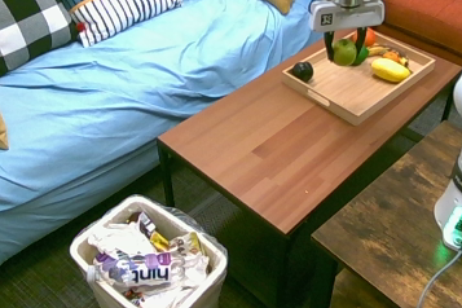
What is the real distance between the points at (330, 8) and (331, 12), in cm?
1.2
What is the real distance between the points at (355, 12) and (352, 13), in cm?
0.7
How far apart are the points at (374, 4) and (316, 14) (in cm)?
15.4
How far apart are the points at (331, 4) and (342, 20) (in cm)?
5.3
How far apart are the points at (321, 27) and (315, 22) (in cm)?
2.4
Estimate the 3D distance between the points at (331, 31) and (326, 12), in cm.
6.4
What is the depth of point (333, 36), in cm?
136.6
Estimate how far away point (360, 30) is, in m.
1.375
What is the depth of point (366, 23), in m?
1.361
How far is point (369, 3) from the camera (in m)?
1.320
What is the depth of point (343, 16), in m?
1.335
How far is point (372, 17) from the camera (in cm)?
135.5
